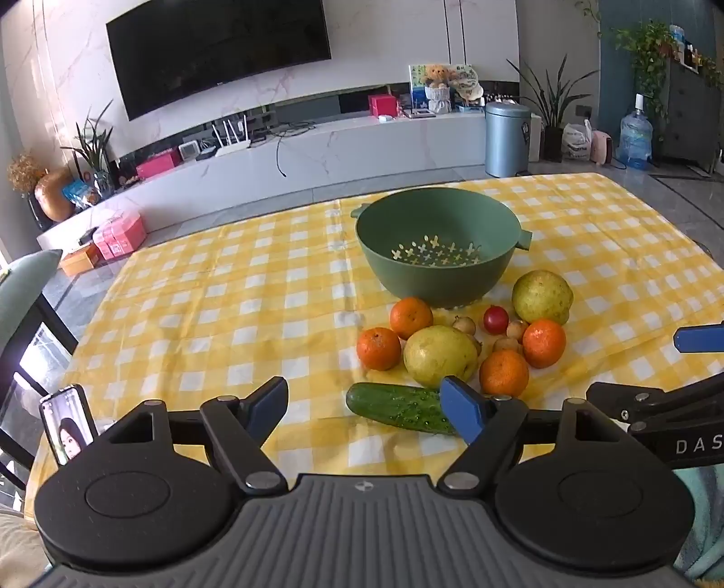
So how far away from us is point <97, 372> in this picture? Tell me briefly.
The depth of point <97, 372> is 36.5 centimeters.

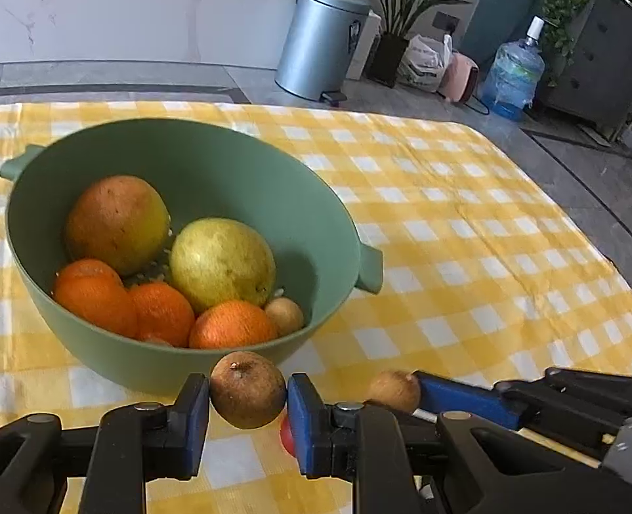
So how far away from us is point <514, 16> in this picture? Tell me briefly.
The depth of point <514, 16> is 238.0 centimeters.

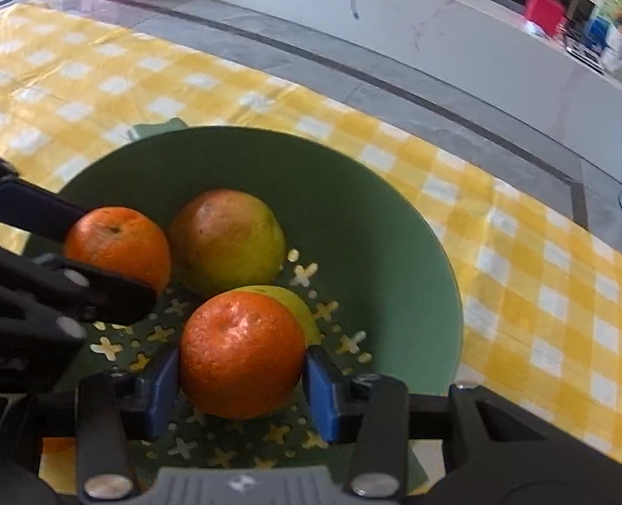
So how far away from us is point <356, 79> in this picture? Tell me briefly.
The depth of point <356, 79> is 134.7 centimeters.

